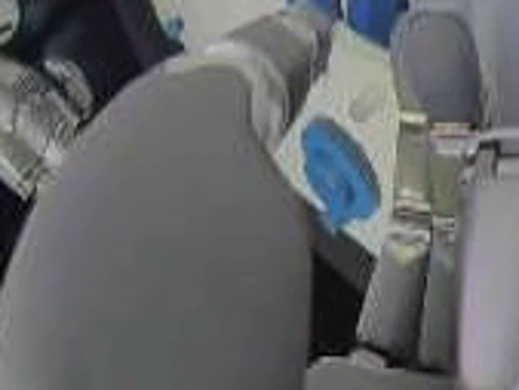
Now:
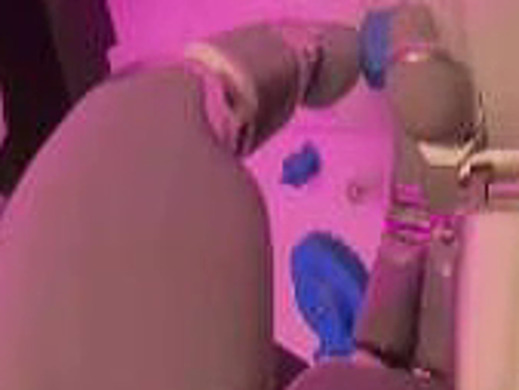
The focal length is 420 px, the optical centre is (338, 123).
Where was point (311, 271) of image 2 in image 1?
[319, 156]
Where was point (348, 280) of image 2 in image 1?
[351, 170]
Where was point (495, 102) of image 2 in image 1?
[494, 78]
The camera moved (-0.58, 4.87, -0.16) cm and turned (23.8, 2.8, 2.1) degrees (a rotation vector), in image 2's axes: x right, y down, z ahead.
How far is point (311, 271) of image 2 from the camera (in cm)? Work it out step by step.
Same point in image 1: (319, 156)
Lens distortion: too large to triangulate
Depth by eye: about 22.2 cm
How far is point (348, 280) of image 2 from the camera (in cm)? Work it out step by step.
Same point in image 1: (351, 170)
Lens distortion: too large to triangulate
Depth by eye: about 20.7 cm
